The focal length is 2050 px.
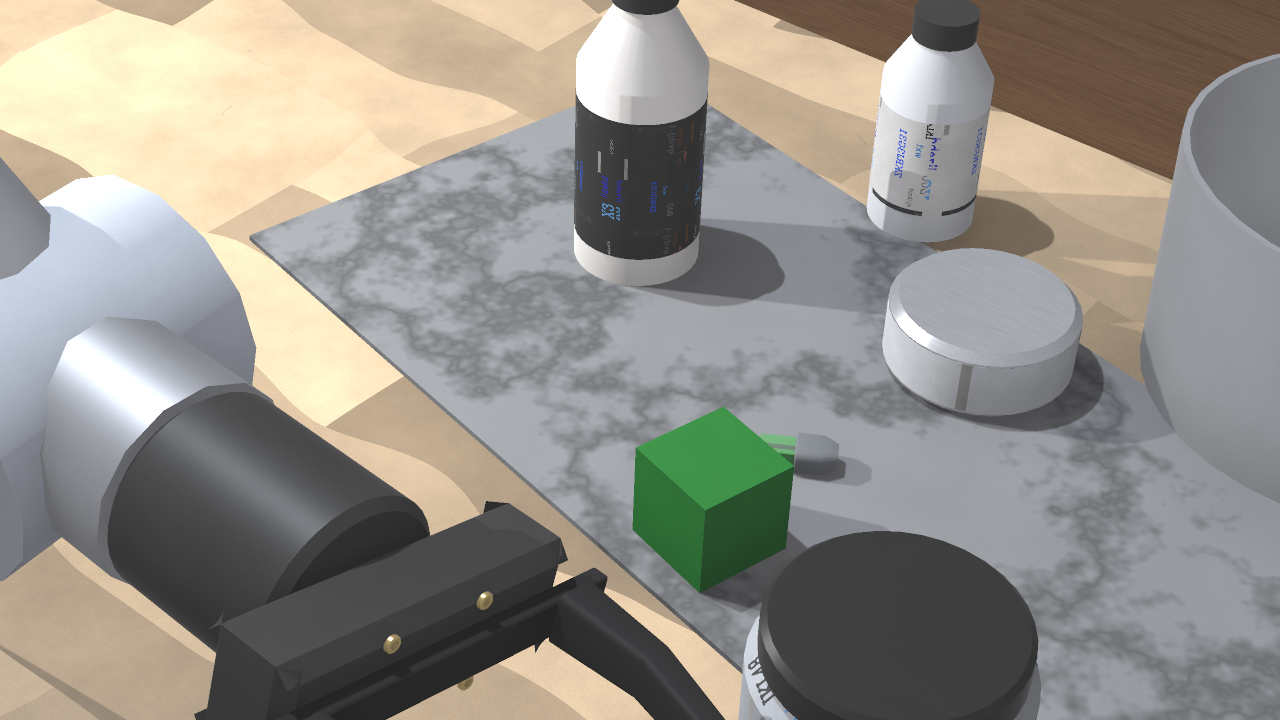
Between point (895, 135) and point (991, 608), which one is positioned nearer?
point (991, 608)

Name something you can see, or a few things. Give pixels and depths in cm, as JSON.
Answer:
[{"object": "block", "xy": [711, 498], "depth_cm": 77.9}, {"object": "can", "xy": [982, 332], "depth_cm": 88.0}]

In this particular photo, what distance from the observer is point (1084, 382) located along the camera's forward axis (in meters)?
0.91

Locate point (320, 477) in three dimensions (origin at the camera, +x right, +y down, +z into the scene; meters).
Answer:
(-0.083, 0.031, 0.536)

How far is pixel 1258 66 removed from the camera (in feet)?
2.98

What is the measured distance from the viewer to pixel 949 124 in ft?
3.12

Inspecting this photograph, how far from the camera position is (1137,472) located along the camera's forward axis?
0.86 m

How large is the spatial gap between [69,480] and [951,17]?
20.52 inches

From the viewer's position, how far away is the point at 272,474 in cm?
53.5

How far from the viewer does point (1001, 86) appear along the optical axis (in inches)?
116.38

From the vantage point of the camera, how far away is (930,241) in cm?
99.3

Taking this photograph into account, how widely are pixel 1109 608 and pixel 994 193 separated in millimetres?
294

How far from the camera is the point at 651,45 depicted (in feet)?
2.92

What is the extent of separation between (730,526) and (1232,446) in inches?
8.82

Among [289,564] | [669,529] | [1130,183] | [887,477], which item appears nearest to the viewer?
[289,564]

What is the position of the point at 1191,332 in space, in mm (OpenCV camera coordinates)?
(230, -11, 857)

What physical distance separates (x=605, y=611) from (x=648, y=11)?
39.7 cm

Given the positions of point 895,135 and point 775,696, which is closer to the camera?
point 775,696
